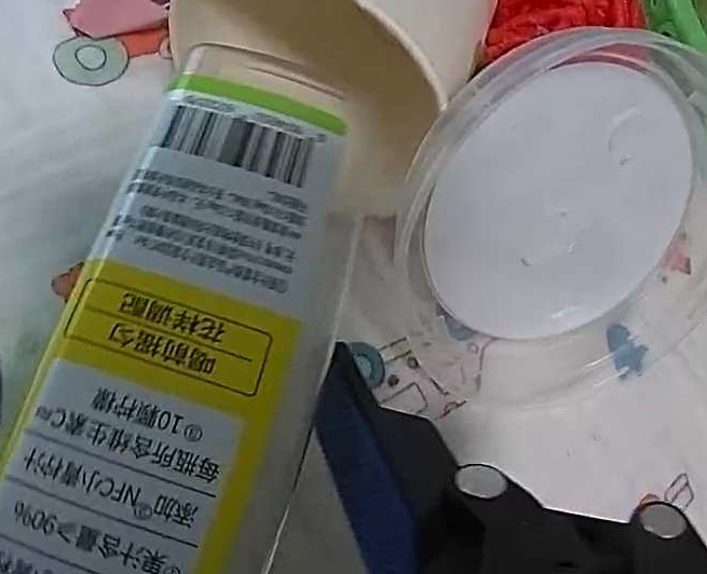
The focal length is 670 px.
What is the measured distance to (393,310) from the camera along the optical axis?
0.17 metres

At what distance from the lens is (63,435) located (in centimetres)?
8.2

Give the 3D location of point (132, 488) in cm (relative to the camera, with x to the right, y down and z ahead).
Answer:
(-2.8, 2.8, 8.3)

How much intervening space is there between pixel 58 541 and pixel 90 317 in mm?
33

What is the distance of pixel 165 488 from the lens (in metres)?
0.08

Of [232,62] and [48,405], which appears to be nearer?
[48,405]

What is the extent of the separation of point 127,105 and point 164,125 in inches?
2.77

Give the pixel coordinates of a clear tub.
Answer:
(574, 209)

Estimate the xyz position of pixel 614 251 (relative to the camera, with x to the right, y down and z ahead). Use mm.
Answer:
(68, -7, 161)

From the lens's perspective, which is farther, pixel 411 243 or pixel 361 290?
pixel 361 290

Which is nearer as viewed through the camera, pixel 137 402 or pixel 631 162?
pixel 137 402

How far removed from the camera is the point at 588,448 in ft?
0.57

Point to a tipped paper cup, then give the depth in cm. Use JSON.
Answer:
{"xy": [350, 17], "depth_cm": 12.9}

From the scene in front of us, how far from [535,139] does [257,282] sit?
0.237 ft

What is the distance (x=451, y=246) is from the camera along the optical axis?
0.15 meters

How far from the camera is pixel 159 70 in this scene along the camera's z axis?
0.18m

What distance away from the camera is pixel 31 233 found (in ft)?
0.48

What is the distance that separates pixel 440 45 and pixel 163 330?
0.09m

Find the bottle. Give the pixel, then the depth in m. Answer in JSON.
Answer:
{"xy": [153, 372], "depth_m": 0.090}

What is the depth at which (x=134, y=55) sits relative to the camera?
179mm
